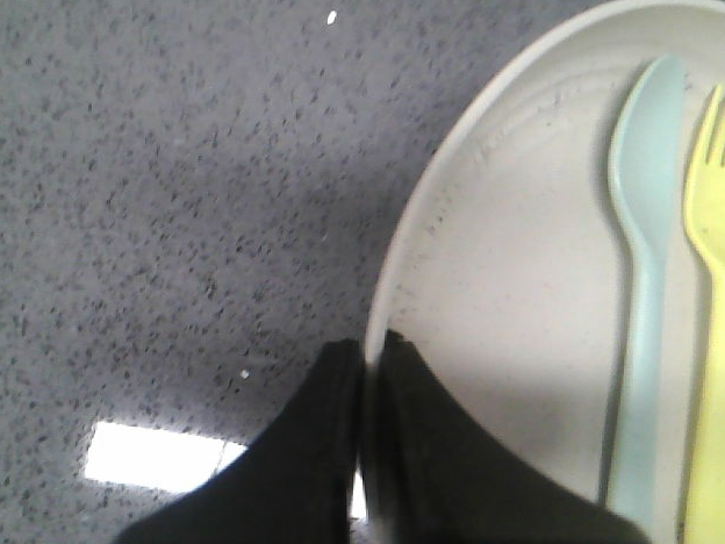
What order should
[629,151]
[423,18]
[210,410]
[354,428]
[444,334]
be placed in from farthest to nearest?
[423,18]
[210,410]
[629,151]
[444,334]
[354,428]

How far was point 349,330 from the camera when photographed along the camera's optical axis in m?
0.241

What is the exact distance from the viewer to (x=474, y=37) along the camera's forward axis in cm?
26.5

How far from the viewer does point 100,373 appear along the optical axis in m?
0.230

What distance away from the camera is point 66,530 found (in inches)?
8.72

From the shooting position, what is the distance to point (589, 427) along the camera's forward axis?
0.556 feet

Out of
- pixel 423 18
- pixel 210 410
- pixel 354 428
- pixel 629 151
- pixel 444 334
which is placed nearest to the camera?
pixel 354 428

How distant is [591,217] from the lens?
167mm

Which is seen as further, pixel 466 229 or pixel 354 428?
pixel 466 229

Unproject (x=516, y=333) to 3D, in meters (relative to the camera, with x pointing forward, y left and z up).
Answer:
(0.155, -0.042, -0.016)

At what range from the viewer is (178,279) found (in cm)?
23.7

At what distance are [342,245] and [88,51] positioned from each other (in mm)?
138

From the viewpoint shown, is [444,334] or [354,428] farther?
[444,334]

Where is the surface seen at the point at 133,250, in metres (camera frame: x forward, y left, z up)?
(0.237, 0.095, 0.009)

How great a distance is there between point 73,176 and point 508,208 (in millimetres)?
183

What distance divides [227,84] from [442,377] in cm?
17.3

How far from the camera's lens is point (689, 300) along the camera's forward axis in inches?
7.12

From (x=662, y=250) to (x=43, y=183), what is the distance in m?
0.234

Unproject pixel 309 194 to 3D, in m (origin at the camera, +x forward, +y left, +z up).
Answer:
(0.248, 0.023, 0.034)

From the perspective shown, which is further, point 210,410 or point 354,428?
point 210,410

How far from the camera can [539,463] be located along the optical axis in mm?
161

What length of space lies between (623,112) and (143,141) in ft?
0.614

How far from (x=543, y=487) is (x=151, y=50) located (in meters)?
0.246
